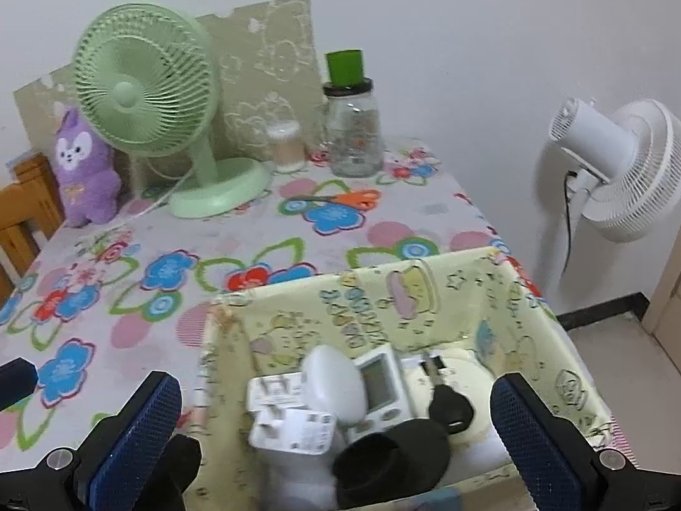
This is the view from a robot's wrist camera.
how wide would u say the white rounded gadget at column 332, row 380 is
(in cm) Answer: Around 4.4 cm.
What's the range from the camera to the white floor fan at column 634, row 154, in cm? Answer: Around 50.5 cm.
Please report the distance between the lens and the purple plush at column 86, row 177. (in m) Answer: Around 0.548 m.
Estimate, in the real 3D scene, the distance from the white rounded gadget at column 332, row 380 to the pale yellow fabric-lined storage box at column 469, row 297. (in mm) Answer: Around 114 mm.
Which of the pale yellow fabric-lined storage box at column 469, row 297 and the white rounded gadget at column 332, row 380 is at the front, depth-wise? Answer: The white rounded gadget.
